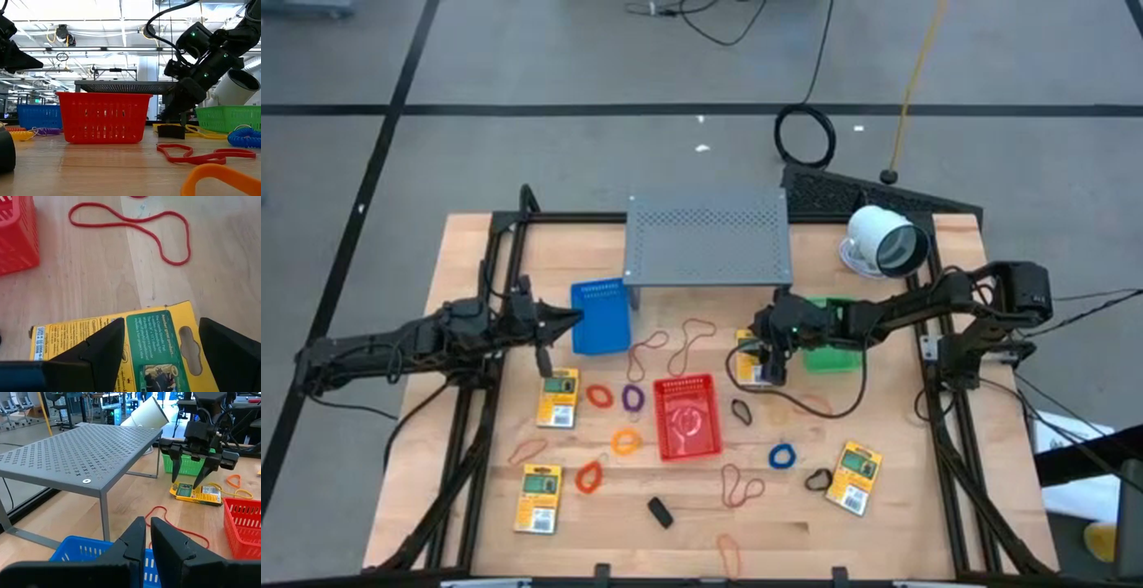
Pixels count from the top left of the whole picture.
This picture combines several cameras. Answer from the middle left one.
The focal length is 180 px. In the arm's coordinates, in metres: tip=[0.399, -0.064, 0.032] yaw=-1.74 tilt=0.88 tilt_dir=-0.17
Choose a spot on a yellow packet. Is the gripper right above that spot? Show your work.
Yellow packet: at (132, 346)
Where the gripper would land: (158, 334)
Error right in the image ≈ -0.019 m
Error up in the image ≈ -0.008 m
Image right, in the arm's axes = (cos(yaw), sin(yaw)) = (cos(-1.74), sin(-1.74)) = (-0.168, -0.986)
Image up, in the arm's axes = (-sin(yaw), cos(yaw)) = (0.986, -0.168)
Move = error right × image right + error up × image up = -0.019 × (-0.168, -0.986) + (-0.008) × (0.986, -0.168) = (-0.005, 0.020) m
New position = tip + move = (0.399, -0.064) + (-0.005, 0.020) = (0.394, -0.044) m
Distance to move = √((-0.005)² + 0.020²) = 0.021 m
Lined up (within 0.02 m)? 0.021 ≥ 0.02, so no
